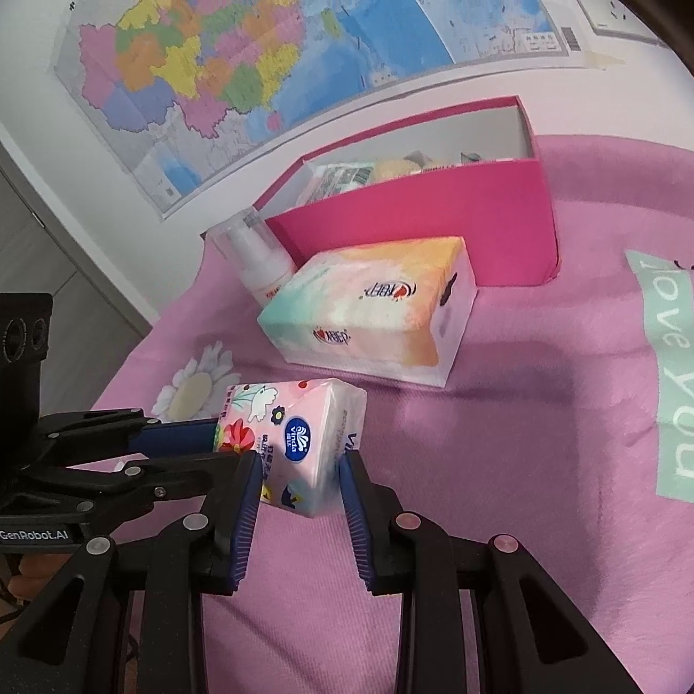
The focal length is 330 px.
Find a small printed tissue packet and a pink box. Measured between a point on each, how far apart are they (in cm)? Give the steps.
Small printed tissue packet: pixel (300, 425), depth: about 12.3 cm
Pink box: pixel (493, 203), depth: about 14.6 cm
Difference across the image: about 16.1 cm
Depth difference = 14.6 - 12.3 = 2.3 cm
Straight-line distance = sqrt(difference across the image^2 + depth difference^2) = sqrt(16.1^2 + 2.3^2) = 16.3 cm
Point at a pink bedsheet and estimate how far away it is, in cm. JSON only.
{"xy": [538, 444], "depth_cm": 12.3}
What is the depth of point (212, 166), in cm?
51.3
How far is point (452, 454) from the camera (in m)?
0.147
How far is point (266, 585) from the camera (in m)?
0.149
